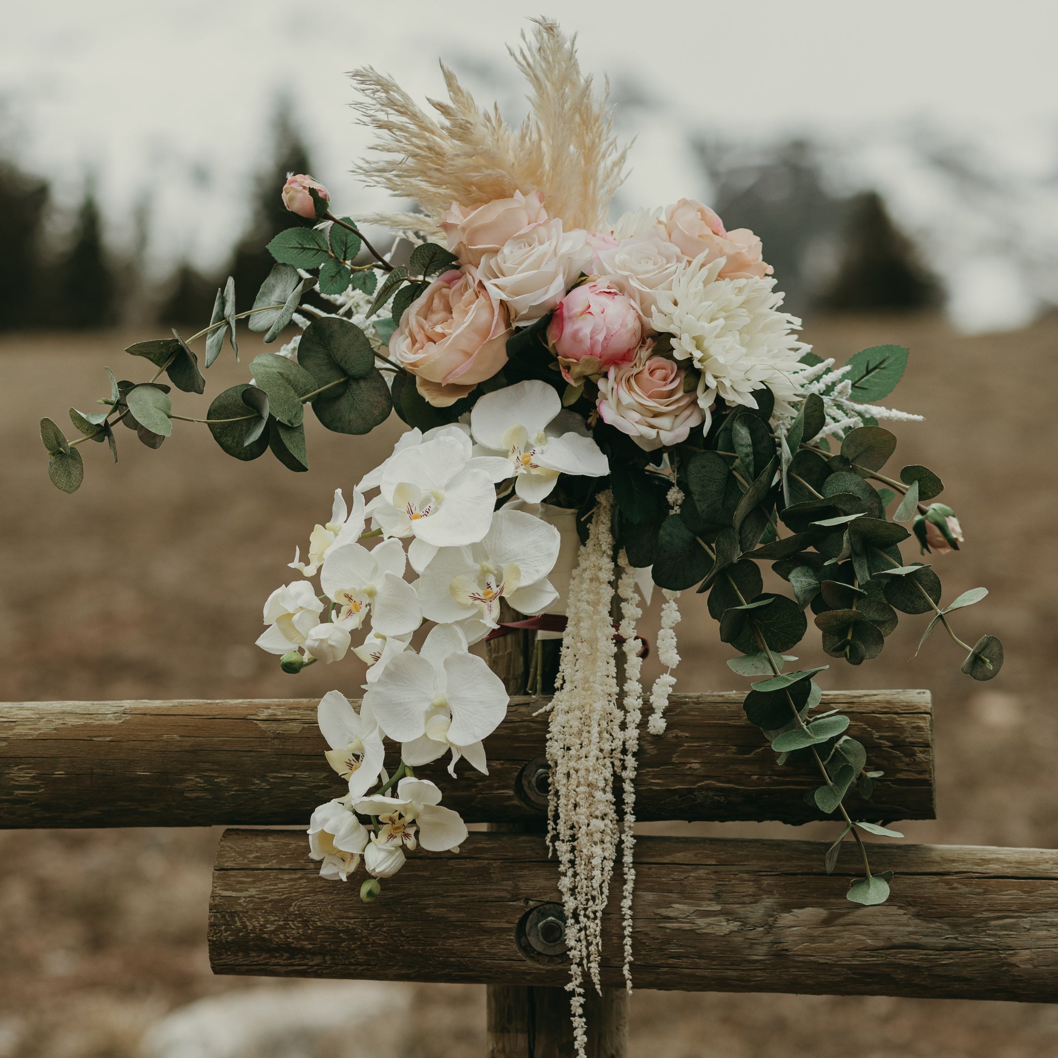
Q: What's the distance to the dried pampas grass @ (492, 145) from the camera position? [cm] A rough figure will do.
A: approx. 100 cm
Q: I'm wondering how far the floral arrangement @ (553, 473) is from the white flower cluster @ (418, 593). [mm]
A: approx. 122 mm
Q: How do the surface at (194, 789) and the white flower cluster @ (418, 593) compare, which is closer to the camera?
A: the white flower cluster @ (418, 593)
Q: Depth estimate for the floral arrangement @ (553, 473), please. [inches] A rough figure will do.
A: approx. 38 in
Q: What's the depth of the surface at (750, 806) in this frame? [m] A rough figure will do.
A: approx. 1.09 m
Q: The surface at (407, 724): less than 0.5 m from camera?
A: no
